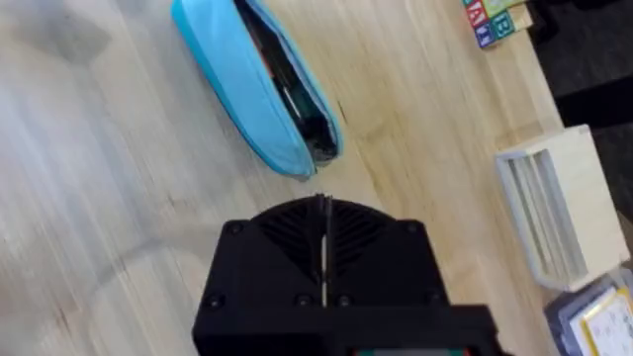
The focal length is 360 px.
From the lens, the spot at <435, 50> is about 0.47 m away.
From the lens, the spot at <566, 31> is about 1.73 m away.
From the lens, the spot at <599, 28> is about 1.80 m away.
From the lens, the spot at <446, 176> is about 0.46 m away.
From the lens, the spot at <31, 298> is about 0.33 m away.
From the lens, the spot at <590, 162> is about 0.47 m away.
